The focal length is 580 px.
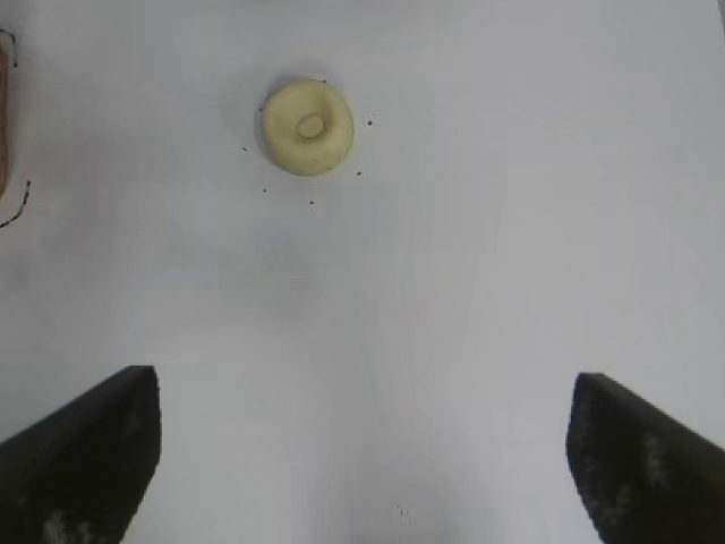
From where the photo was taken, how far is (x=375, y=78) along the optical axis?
40.2 cm

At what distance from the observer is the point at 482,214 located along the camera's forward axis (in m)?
0.38

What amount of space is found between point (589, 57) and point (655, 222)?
120mm

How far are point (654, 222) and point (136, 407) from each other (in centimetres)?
35.2

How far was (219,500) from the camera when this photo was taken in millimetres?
356

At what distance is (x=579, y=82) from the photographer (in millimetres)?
394

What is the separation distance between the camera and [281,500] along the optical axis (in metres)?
0.35

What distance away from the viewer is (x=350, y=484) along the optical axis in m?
0.35

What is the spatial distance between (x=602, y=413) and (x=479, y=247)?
10.72 inches

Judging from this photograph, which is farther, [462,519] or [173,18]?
[173,18]

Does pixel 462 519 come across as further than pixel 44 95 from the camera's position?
No

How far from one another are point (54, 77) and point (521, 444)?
400mm

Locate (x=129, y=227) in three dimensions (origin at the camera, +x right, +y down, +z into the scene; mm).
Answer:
(-158, -22, 391)

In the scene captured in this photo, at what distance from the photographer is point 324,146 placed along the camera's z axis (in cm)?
36.3

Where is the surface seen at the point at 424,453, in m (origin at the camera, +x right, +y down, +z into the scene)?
(0.035, 0.119, 0.355)

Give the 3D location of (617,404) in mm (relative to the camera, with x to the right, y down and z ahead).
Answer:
(45, 26, 104)

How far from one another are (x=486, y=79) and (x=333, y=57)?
0.11 m

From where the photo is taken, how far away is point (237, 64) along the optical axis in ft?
1.34

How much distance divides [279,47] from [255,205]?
116 mm

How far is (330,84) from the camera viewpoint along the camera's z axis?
1.321 feet
